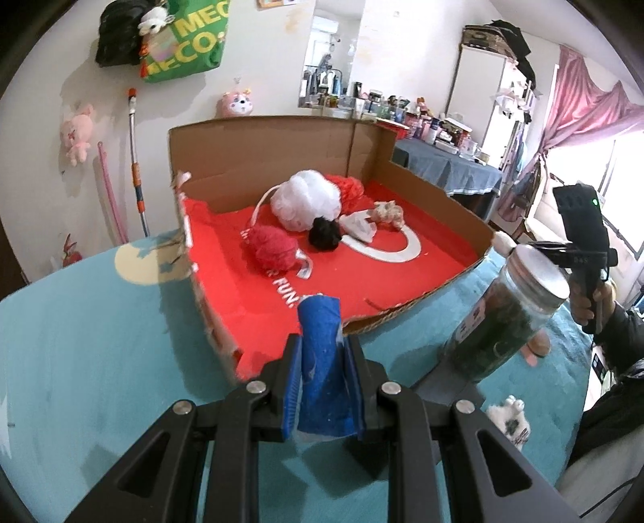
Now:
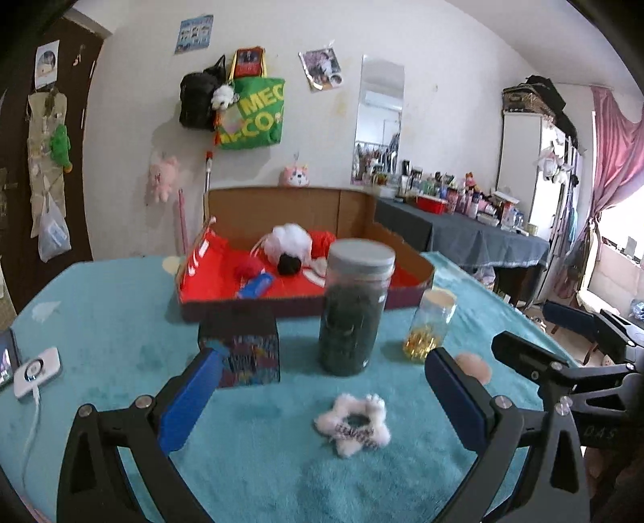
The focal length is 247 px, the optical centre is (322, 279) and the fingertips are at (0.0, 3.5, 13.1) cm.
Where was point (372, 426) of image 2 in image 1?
[522, 427]
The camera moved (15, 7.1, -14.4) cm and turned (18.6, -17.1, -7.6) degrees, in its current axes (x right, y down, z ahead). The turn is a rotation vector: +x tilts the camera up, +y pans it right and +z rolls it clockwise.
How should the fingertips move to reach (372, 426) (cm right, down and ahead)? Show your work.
Same point in image 1: (522, 427)
Lens distortion: too large to triangulate
Estimated depth ≈ 17.3 cm
Right of the camera ≈ 4.1 cm
Down from the camera ≈ 12.0 cm
Offset = (right, down, depth) - fingertips = (4.1, 12.0, 17.3) - (0.0, 3.5, 13.1) = (4.1, 8.5, 4.2) cm
If I closed now, would that point be between the fingertips? no
